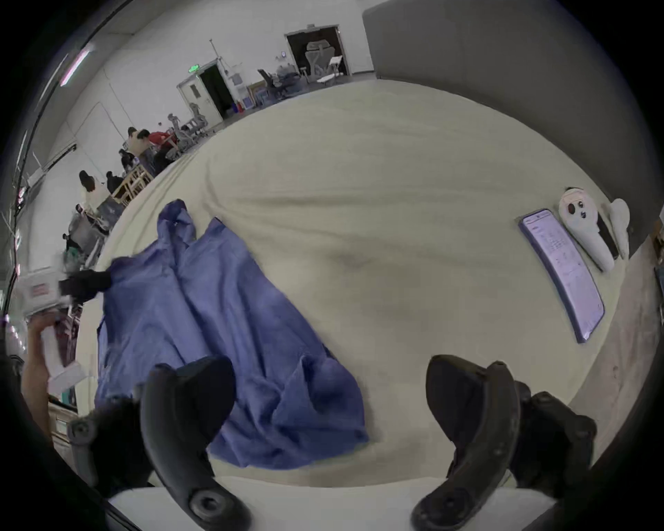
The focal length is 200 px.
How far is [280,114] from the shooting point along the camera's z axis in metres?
0.629

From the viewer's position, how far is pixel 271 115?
66.9cm

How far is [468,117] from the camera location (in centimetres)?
32.5

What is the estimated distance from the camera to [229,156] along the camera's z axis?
482mm

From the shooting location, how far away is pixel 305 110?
567mm

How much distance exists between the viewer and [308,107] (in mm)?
591

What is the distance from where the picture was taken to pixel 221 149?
570 mm

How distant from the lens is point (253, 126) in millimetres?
638

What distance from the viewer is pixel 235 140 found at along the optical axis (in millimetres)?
587
